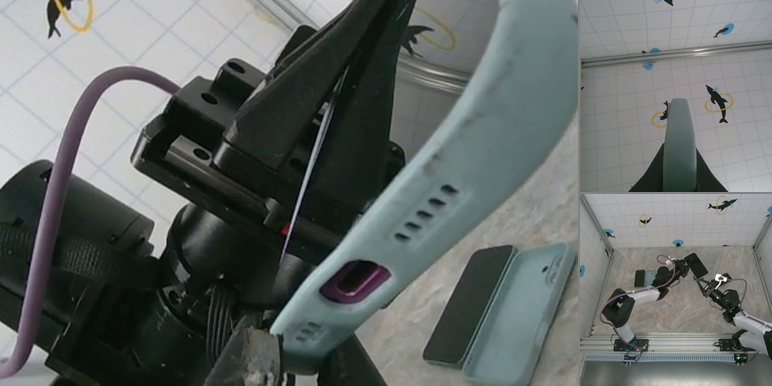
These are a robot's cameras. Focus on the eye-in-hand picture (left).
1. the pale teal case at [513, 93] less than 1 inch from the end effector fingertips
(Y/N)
N
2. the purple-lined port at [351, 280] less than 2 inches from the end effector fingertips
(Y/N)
Y
